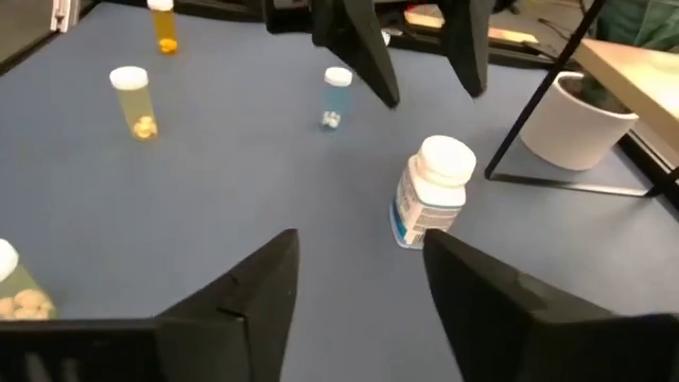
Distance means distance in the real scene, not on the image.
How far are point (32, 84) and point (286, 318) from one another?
419 millimetres

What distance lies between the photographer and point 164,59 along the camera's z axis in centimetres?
41.9

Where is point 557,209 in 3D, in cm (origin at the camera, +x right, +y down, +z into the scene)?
(22.1, 2.1, 34.3)

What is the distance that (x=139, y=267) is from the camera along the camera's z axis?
0.230 metres

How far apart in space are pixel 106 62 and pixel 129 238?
26.5 cm

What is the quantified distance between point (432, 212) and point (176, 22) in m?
0.468

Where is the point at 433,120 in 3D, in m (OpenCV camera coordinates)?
(0.118, -0.084, 0.421)

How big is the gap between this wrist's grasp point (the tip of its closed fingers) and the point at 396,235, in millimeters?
178

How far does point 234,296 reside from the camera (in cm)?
6.4

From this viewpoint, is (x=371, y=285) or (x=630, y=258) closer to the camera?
(x=371, y=285)

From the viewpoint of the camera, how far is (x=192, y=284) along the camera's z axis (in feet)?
0.751

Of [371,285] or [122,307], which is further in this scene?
[371,285]

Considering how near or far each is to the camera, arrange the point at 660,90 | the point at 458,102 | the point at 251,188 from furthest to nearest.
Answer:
the point at 458,102 > the point at 251,188 > the point at 660,90

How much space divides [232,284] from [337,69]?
1.011 feet

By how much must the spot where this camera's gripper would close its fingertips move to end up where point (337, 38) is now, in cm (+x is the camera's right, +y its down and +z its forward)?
(-1.0, -11.0, 10.1)

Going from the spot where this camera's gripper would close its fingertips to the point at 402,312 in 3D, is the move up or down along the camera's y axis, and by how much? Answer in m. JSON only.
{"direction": "down", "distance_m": 0.068}

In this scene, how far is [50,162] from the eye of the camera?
0.280m

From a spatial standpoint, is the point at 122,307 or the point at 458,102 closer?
the point at 122,307

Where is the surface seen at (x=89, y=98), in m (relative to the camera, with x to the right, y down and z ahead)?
(-0.251, -0.092, 0.345)

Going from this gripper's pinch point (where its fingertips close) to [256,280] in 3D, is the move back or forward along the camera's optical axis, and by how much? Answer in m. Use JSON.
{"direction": "back", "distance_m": 0.039}

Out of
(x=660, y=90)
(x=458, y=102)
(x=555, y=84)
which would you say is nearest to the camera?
(x=660, y=90)

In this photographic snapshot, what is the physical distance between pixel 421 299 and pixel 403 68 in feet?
1.213

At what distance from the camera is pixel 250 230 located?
0.266 m

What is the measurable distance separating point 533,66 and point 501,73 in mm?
79

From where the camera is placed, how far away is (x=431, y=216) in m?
0.248

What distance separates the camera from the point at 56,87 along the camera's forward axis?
0.349 metres

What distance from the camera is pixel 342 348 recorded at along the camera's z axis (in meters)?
0.216
